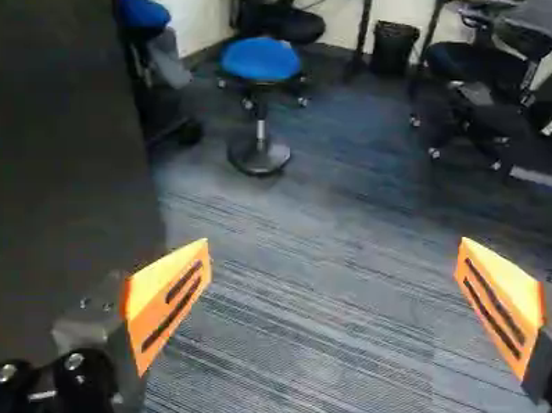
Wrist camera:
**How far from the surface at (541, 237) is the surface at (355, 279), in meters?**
0.93

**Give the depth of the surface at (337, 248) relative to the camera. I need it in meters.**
1.33

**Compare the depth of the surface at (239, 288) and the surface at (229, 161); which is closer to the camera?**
surface at (239, 288)

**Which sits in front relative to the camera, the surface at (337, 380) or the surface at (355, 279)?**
surface at (337, 380)

